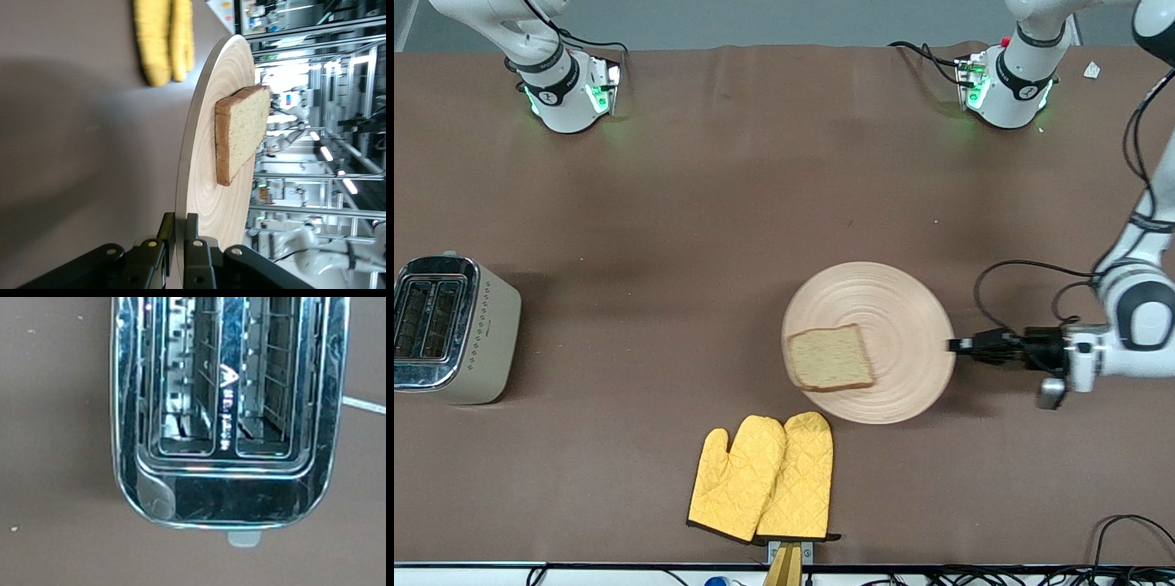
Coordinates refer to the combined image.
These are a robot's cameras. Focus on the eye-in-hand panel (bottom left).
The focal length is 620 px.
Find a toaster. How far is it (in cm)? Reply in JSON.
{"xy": [229, 355], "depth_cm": 40.7}
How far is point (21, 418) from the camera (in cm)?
59.9
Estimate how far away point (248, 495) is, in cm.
42.3
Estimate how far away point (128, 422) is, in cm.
41.6
